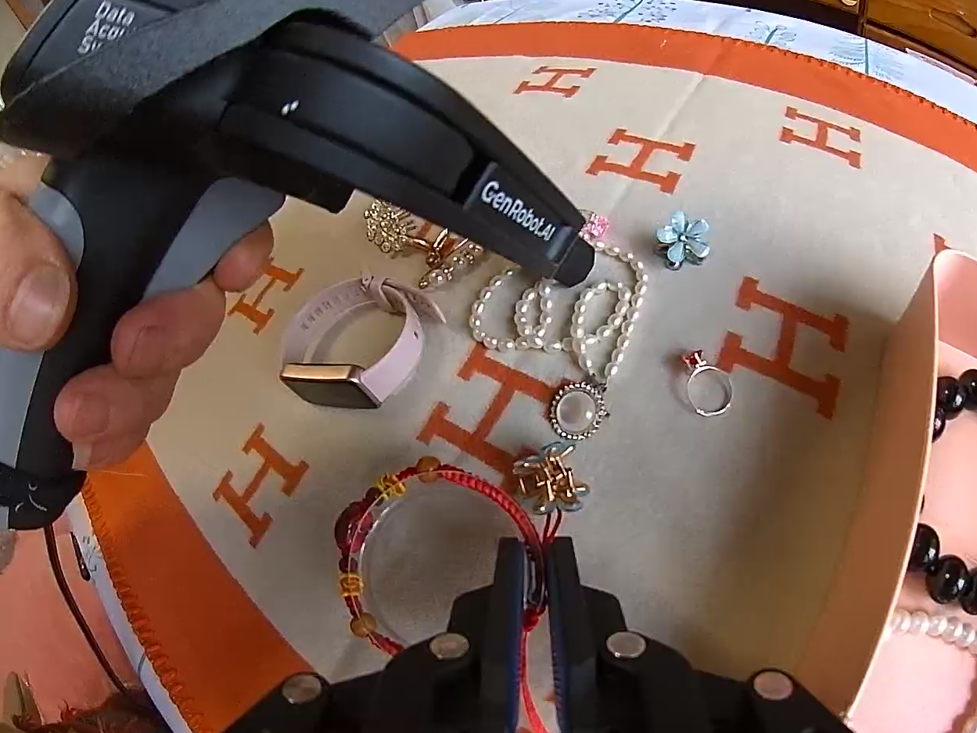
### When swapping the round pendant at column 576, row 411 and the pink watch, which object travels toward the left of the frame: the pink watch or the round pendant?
the round pendant

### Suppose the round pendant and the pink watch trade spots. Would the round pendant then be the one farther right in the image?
no

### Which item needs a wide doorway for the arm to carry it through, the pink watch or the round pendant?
the pink watch

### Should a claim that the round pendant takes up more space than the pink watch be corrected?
yes

